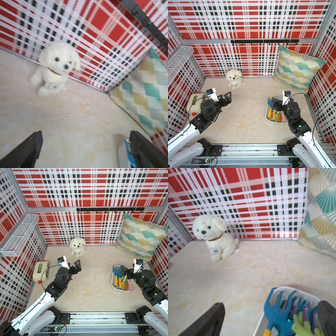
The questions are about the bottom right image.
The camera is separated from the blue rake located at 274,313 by 26.3 cm.
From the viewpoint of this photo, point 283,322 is 25.1 cm away.
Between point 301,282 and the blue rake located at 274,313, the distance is 18.2 cm.
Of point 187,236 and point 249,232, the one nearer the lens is point 249,232.
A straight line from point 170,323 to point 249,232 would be 56.0 cm long.
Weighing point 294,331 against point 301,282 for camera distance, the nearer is point 294,331.
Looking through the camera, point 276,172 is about 44.9 cm away.
